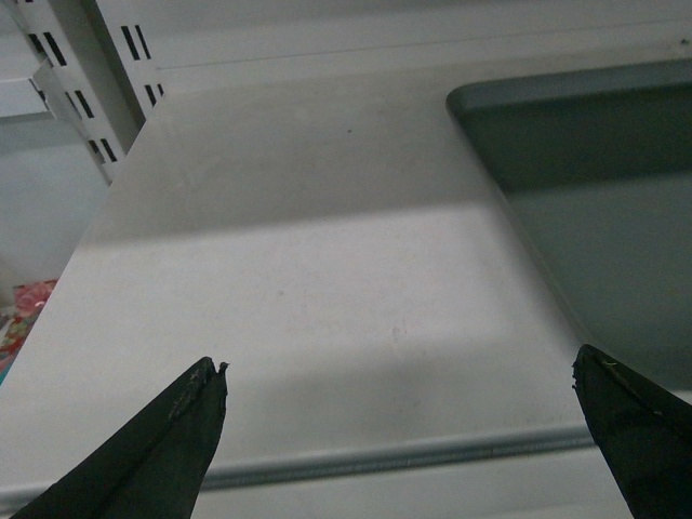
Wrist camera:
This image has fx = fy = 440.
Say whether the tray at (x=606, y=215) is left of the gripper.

no

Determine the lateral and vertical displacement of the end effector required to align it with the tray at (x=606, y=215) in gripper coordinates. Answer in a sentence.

It's 13.4 centimeters right and 2.8 centimeters down in the gripper's frame.

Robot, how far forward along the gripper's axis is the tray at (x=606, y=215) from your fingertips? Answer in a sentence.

To be level with the tray at (x=606, y=215), the gripper must still advance 14.7 centimeters.

